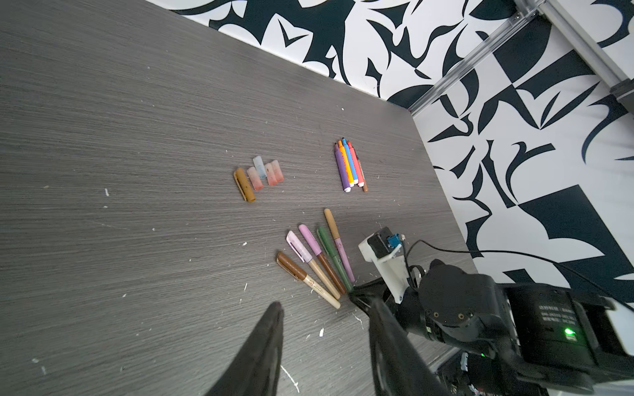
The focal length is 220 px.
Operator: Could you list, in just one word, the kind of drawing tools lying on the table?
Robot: markers
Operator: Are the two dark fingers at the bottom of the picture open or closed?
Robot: they are open
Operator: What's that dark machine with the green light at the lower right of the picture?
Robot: a black robot arm
Operator: State the lateral offset of the brown cap at <245, 185> with respect to the gripper tips.
Robot: left by 5.1 in
